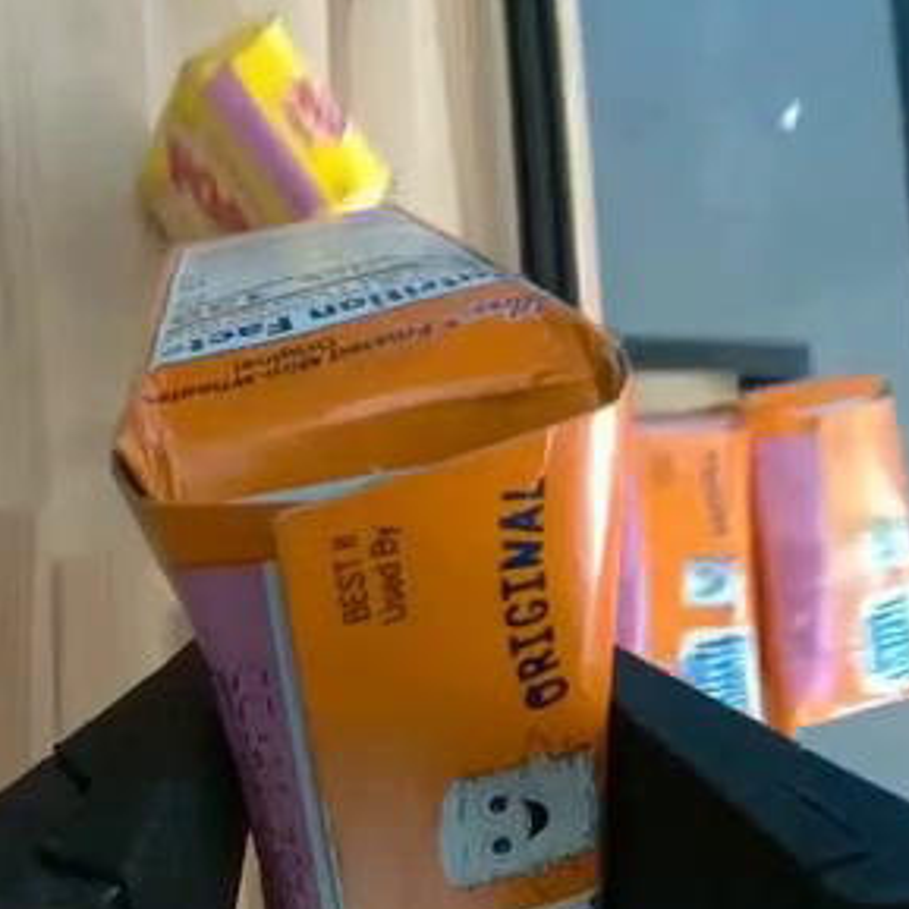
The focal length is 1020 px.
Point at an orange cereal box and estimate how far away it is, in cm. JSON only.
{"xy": [853, 658], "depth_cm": 21.2}
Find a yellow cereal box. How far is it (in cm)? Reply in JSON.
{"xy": [262, 158], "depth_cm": 33.8}
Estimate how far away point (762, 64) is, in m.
1.690
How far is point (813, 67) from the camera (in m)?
1.724
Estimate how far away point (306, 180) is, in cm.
33.8
